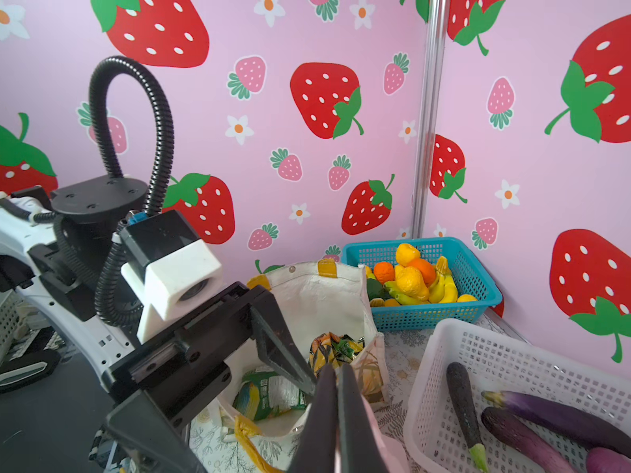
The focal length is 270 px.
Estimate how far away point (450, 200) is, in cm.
78.2
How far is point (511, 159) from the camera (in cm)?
58.5
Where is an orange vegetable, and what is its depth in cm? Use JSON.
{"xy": [419, 263], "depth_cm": 69.8}
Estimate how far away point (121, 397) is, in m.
0.16
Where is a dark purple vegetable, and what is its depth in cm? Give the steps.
Position in the image: (572, 422)
Opposite edges: (557, 432), (569, 406)
Apparent size = √((569 - 557)² + (432 - 406)²) = 29 px
True size ≈ 4.5 cm
Distance = focal length × true size / apparent size = 270 × 4.5 / 29 = 41.9 cm
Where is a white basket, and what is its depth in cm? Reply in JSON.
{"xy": [508, 365], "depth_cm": 50.0}
